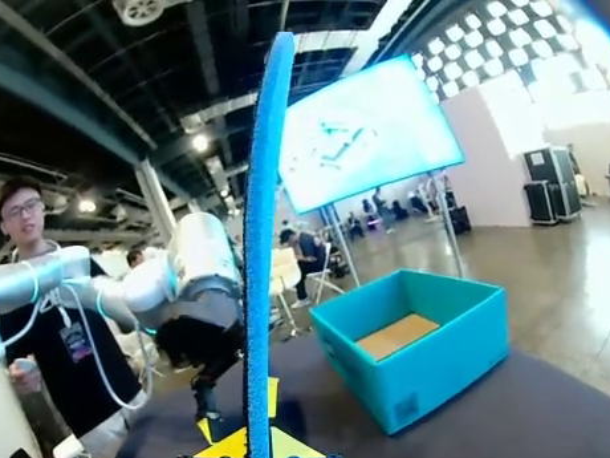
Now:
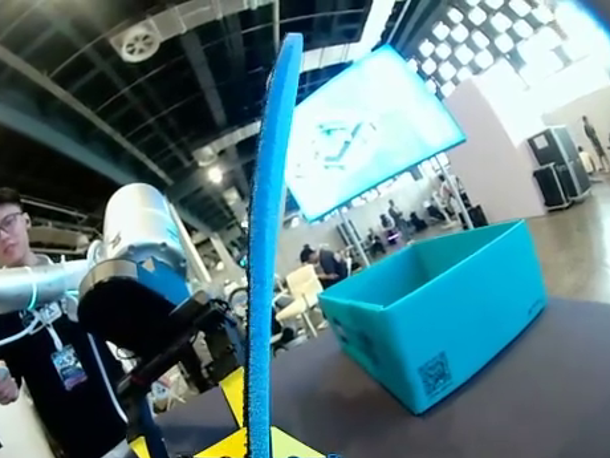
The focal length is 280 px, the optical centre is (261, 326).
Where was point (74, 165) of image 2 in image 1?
[60, 125]
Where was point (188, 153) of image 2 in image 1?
[176, 119]
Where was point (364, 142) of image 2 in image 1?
[363, 146]
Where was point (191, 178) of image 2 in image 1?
[176, 144]
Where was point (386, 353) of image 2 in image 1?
[371, 388]
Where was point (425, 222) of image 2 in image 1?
[407, 212]
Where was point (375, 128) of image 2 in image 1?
[377, 134]
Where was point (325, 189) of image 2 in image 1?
[318, 185]
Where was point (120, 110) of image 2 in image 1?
[112, 72]
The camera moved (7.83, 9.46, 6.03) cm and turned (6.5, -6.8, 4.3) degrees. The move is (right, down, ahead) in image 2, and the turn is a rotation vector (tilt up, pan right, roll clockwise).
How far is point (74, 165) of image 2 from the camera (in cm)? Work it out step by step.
Match in image 1: (60, 125)
Lens distortion: too large to triangulate
Depth by eye ≈ 340.2 cm
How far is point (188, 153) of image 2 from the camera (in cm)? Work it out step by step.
Match in image 1: (176, 119)
Lens distortion: too large to triangulate
Depth by eye ≈ 497.7 cm
